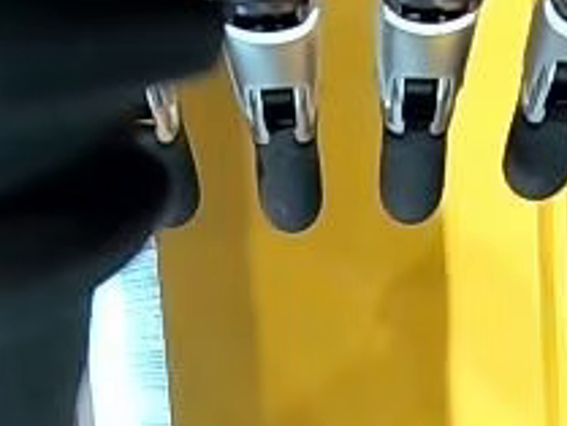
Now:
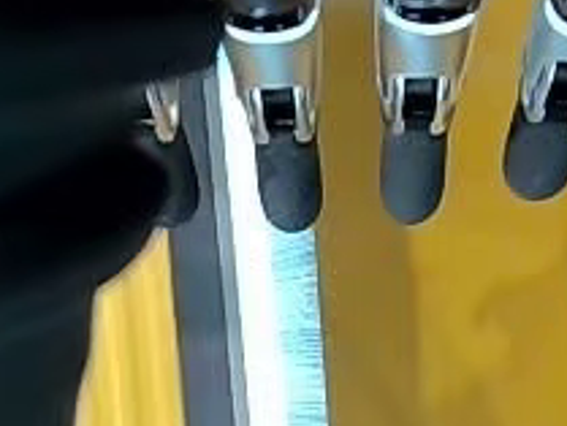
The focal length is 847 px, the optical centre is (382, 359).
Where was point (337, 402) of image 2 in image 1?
out of view
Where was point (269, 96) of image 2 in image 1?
on the gripper
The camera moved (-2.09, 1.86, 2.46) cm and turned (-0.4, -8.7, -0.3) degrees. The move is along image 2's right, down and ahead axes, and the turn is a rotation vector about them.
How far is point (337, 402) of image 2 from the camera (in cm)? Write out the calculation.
In image 1: out of view, so can't triangulate
Depth ≈ 71.7 cm
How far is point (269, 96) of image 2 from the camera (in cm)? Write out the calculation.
In image 1: it moves with the camera, so can't triangulate
Depth ≈ 14.7 cm
